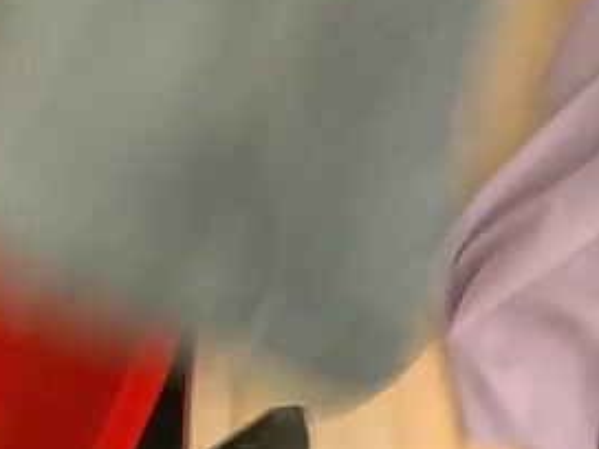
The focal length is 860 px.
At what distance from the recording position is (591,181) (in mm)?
408

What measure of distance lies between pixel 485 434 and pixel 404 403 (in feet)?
0.146

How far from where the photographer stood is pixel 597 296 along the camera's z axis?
15.91 inches

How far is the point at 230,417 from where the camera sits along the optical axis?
0.389m

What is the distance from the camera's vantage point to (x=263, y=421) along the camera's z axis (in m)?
0.136

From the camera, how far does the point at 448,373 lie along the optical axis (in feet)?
1.386

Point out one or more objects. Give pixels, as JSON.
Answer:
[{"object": "grey sock", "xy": [177, 80]}]

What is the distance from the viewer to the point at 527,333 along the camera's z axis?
0.411 m

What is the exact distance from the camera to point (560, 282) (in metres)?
0.407

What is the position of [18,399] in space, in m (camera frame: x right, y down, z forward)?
(-0.117, 0.075, 0.384)

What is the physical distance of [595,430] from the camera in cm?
40.8

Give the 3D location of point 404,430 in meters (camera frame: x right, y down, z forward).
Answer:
(0.050, 0.100, 0.408)
